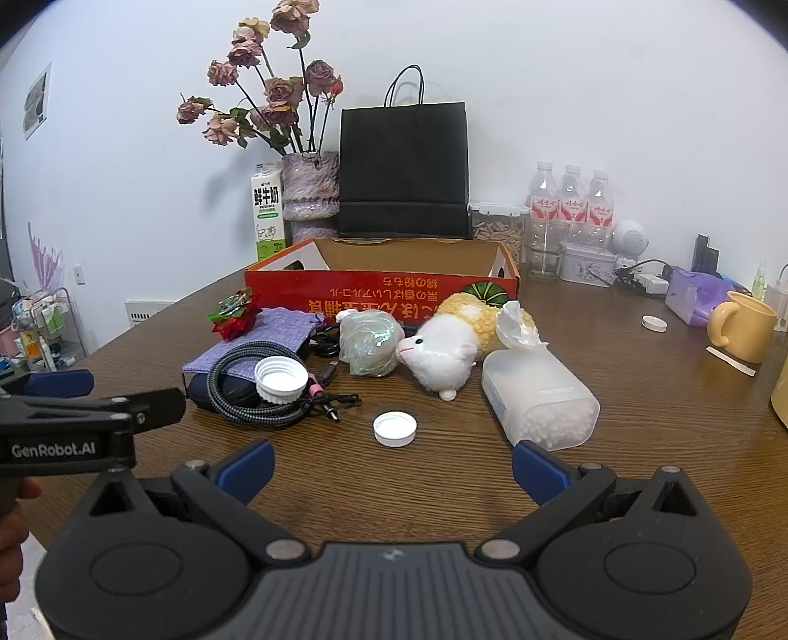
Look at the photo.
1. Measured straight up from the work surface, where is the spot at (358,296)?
4.6 cm.
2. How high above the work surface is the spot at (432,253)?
4.8 cm.
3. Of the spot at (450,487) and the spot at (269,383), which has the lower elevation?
The spot at (450,487).
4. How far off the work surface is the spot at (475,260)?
4.1 cm.
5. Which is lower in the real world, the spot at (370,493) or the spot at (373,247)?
The spot at (370,493).
